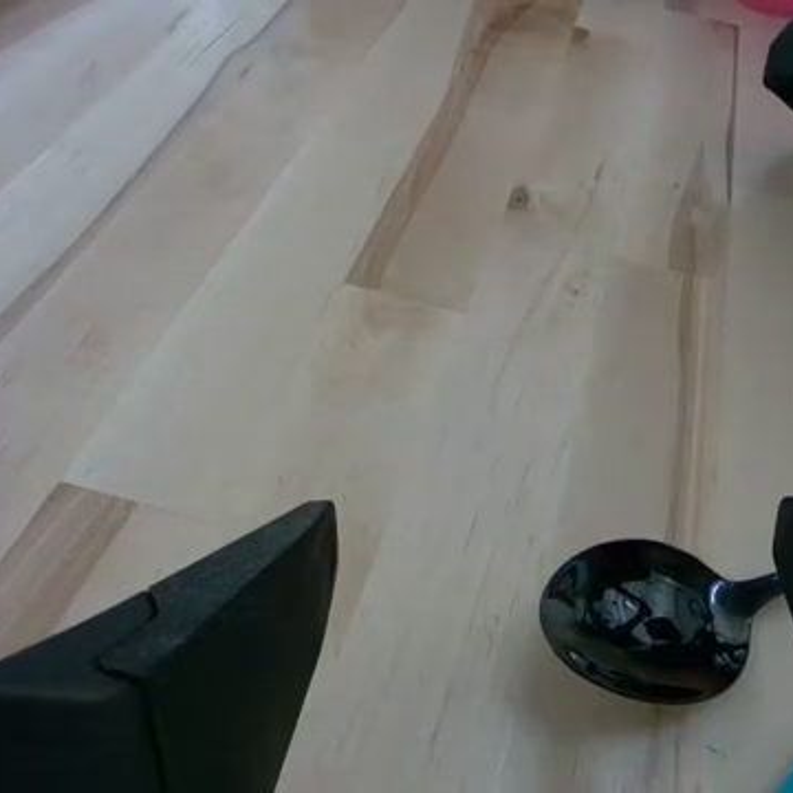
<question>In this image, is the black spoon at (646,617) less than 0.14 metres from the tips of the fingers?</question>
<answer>Yes</answer>
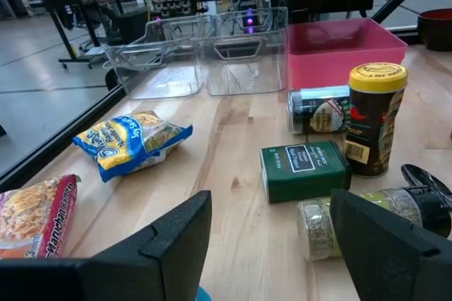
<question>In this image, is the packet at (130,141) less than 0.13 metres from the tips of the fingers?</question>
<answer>No</answer>
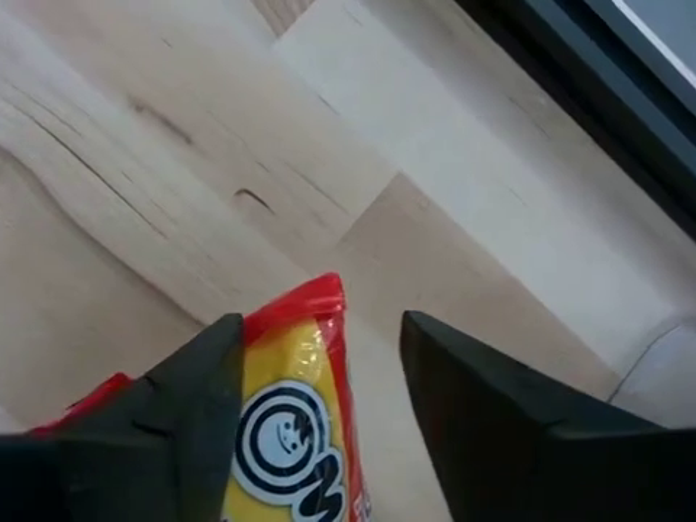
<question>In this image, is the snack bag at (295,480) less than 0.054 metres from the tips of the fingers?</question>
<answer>Yes</answer>
